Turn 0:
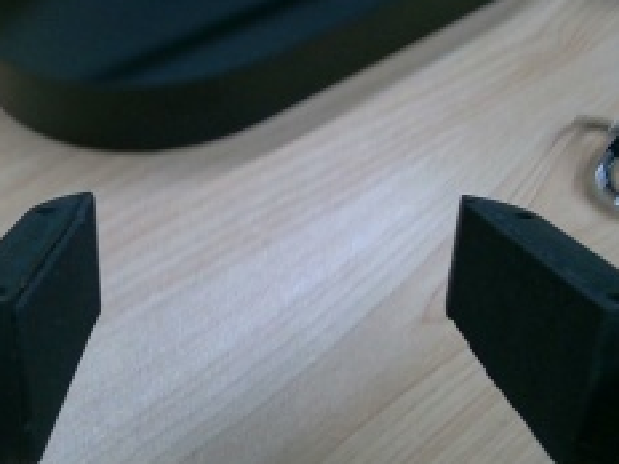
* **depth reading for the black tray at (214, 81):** 18.8cm
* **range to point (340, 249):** 18.6cm
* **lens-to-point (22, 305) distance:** 6.5cm
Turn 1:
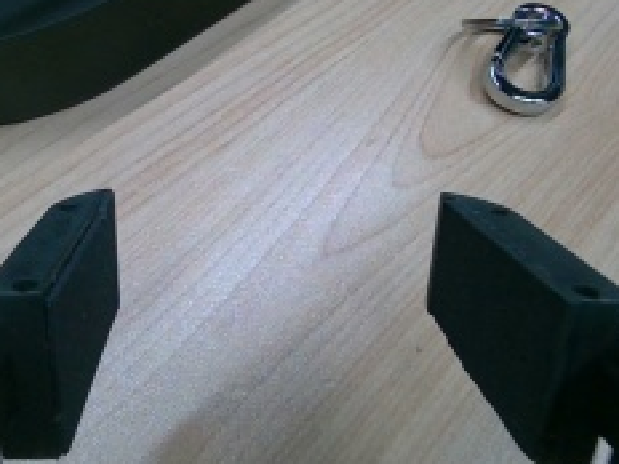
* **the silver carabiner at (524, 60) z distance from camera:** 20.0cm
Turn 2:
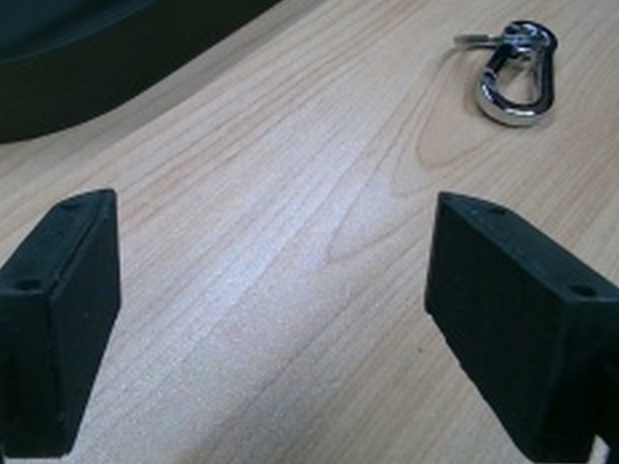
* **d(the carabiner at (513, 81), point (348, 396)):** 12.8cm
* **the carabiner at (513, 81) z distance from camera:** 20.7cm
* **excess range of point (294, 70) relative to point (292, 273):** 5.0cm
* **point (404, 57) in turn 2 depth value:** 21.3cm
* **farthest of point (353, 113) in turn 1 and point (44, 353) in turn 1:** point (353, 113) in turn 1
